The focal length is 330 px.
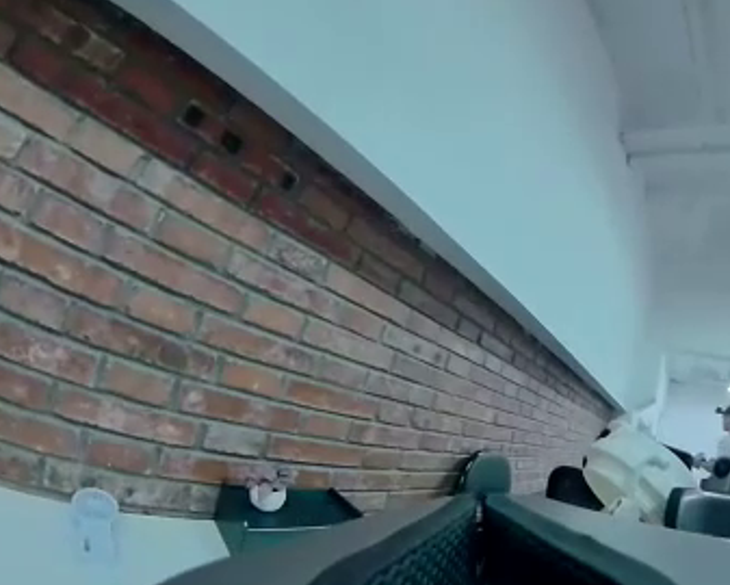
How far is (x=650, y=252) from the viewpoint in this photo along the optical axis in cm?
215.1

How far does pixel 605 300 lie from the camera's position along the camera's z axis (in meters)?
1.341

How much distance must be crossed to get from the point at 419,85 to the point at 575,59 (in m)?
0.998

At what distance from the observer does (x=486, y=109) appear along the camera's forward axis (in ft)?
2.309

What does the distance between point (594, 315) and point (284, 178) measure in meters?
1.374

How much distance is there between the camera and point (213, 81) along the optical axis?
51.7 centimetres

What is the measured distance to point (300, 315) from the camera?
0.635 meters

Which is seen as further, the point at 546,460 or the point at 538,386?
the point at 546,460

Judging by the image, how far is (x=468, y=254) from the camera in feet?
2.299

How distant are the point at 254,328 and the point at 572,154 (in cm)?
118.3

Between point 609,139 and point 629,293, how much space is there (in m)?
1.028

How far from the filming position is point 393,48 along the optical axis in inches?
21.31

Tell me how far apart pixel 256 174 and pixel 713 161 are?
2187 mm

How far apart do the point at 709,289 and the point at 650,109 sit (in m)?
1.760

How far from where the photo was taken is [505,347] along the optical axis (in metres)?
1.046

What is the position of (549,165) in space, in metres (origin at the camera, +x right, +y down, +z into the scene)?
(0.554, -0.425, 0.905)

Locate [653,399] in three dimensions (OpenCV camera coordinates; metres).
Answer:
(2.472, 0.913, 2.016)

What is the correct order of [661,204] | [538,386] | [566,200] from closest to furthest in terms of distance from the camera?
[566,200] < [538,386] < [661,204]

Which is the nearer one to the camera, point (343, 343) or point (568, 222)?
point (343, 343)

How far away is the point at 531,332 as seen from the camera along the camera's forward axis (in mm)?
1046

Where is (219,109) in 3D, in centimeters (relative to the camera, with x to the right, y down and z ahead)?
(-25.2, -30.0, 53.0)

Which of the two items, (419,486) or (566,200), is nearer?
(419,486)

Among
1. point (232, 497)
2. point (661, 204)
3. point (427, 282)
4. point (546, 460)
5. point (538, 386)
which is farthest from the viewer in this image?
point (661, 204)
